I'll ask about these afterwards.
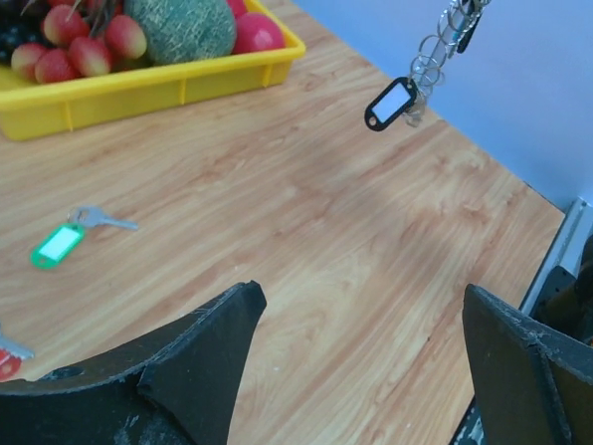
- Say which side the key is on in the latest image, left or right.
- Left
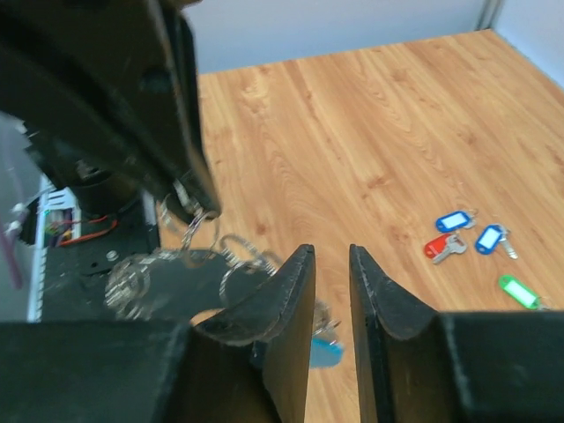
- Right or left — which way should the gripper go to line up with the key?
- Right
